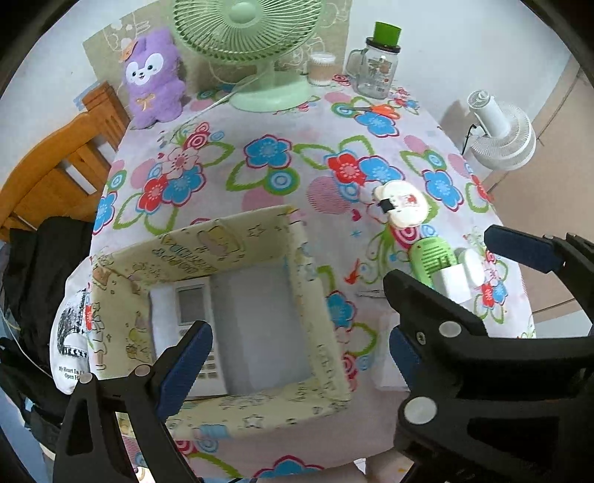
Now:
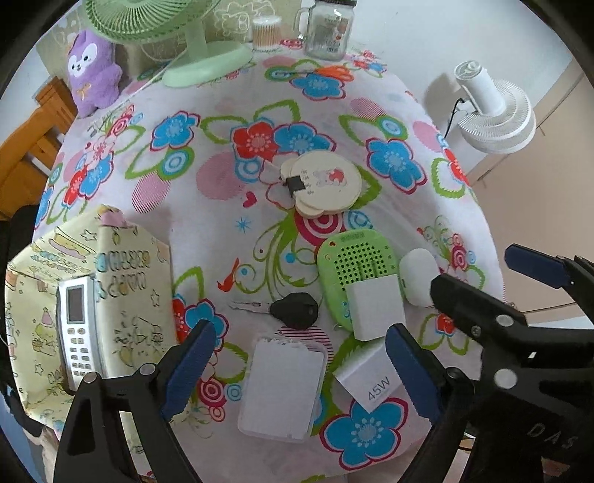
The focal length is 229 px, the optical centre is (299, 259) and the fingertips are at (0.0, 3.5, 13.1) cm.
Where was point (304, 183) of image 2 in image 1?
[393, 204]
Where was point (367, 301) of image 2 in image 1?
[450, 282]
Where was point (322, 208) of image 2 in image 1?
[408, 223]
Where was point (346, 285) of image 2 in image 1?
[431, 274]
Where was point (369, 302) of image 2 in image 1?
[451, 283]
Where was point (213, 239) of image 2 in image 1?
[333, 244]
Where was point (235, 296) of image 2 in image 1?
[359, 287]
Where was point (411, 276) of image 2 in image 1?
[467, 266]
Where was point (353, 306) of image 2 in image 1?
[441, 286]
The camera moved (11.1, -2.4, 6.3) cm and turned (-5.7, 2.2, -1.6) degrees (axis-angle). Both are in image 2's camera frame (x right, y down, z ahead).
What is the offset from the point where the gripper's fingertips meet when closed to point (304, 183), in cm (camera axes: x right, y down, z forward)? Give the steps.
Match in image 1: (393, 204)
Lens distortion: too large to triangulate
Depth by eye ≈ 20.9 cm
Right of the camera ≈ 0.5 cm
Down from the camera ≈ -7.2 cm
Offset = (right, down, depth) - fingertips = (0.5, -7.2, 20.9) - (0.0, 3.5, 13.1) = (0.5, -10.7, 7.8) cm
If I closed now, would that point be between the fingertips? no
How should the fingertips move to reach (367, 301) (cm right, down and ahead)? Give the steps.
Match in image 1: (450, 282)
Lens distortion: too large to triangulate
Depth by eye ≈ 16.2 cm
Right of the camera ≈ 5.1 cm
Down from the camera ≈ 3.1 cm
Offset = (right, down, depth) - fingertips = (5.1, 3.1, 16.2) - (0.0, 3.5, 13.1) = (5.1, -0.4, 3.1) cm
If I closed now, would that point be between the fingertips? no
